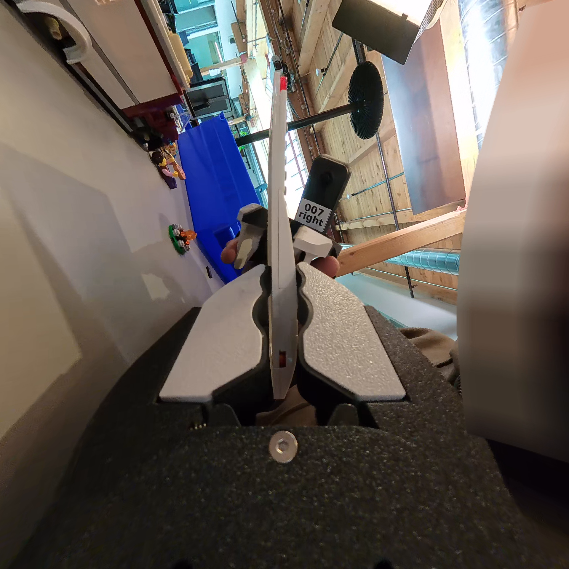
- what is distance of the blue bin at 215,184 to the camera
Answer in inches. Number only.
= 14.9
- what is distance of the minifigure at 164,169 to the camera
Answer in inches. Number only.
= 10.8
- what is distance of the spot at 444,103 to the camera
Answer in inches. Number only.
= 80.6
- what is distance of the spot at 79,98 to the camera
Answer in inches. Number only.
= 6.2
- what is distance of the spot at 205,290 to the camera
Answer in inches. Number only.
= 11.5
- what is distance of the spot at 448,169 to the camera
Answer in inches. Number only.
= 85.2
